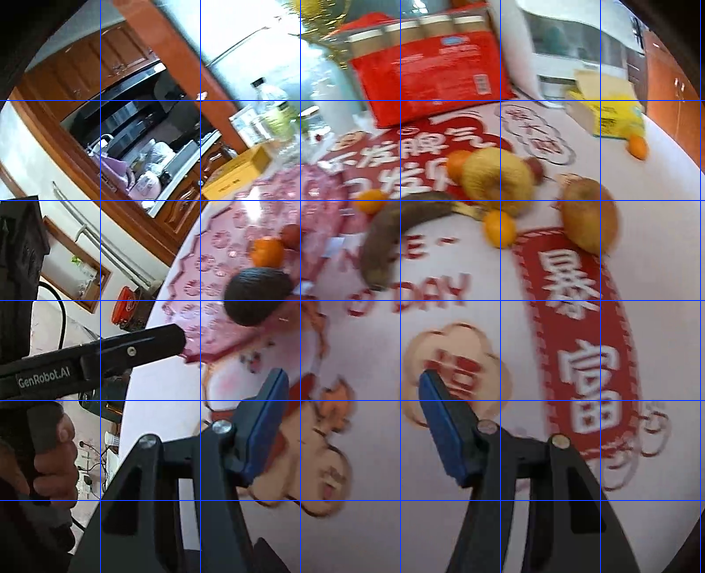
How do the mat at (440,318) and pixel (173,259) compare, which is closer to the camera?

the mat at (440,318)

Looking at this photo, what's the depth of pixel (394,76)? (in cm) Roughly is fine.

roughly 33 centimeters

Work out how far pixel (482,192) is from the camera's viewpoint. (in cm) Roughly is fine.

roughly 21 centimeters

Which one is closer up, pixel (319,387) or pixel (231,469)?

pixel (231,469)

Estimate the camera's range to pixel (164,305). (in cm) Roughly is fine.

roughly 29 centimeters

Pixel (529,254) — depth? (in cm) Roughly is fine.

roughly 21 centimeters

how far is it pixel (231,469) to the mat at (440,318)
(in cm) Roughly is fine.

roughly 19 centimeters

